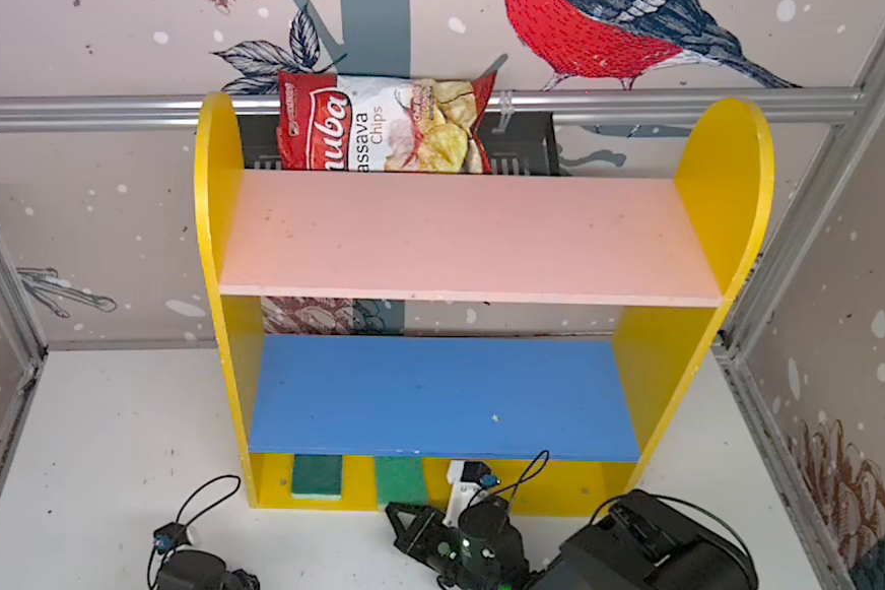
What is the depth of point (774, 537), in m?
1.027
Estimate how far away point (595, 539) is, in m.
0.608
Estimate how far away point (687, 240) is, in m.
0.777
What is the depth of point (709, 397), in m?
1.179
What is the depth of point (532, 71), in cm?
93.4
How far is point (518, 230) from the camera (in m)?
0.775
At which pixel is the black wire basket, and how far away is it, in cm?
(513, 142), 92.8 cm
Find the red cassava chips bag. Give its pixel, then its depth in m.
(331, 122), 0.874 m
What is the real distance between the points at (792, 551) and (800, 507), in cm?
11.2
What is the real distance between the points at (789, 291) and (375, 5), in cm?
76.9
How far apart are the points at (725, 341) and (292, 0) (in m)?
0.886
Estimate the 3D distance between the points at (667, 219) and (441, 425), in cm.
35.1
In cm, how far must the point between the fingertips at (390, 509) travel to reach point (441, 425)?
14.2
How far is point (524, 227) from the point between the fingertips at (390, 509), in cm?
41.6
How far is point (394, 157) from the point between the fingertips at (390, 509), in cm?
45.2
